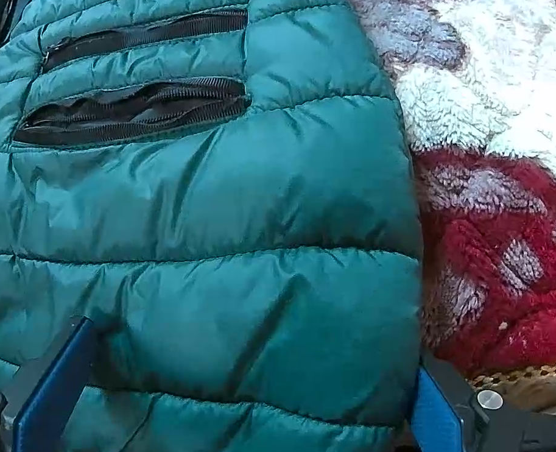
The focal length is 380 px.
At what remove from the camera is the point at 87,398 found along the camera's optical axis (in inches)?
4.16

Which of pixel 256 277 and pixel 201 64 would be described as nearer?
pixel 256 277

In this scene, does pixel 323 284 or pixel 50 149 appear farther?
pixel 50 149

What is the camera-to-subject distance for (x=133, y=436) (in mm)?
99

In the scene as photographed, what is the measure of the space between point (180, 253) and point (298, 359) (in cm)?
4.4

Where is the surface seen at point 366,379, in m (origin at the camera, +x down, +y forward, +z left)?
(0.038, 0.087, -0.023)

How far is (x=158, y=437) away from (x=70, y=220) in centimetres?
7.8

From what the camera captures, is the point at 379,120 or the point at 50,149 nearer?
the point at 379,120

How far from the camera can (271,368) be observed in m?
0.093

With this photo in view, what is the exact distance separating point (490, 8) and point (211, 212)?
0.184 m

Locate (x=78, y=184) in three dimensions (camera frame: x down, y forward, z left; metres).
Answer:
(-0.015, 0.118, 0.070)

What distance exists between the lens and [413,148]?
13.2 centimetres

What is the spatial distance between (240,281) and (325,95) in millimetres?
61

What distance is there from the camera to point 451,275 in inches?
4.73

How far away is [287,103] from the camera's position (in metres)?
0.112

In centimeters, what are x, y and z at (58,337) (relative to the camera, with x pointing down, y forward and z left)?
(3.2, 8.9, 6.0)

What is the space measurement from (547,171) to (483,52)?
6.3 centimetres

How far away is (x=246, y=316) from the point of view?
0.316 ft

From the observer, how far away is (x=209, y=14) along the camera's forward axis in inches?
5.37

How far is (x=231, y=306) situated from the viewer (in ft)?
0.320
